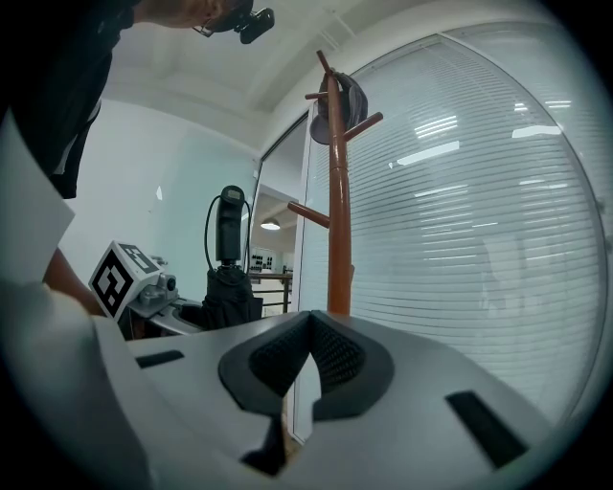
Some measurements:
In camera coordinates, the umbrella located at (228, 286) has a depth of 5.6 inches.
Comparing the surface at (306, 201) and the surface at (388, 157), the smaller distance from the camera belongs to the surface at (388, 157).
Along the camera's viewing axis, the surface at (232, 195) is 6.8 inches out.
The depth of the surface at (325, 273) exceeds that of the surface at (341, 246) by 14.9 inches.
